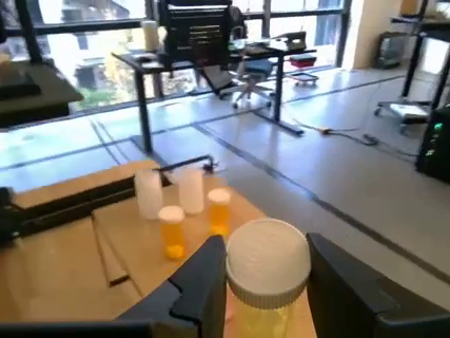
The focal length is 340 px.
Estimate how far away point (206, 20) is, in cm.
228.1
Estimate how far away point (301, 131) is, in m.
3.29
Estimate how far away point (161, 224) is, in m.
0.37
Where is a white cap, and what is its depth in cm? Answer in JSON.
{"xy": [268, 248], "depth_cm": 9.7}
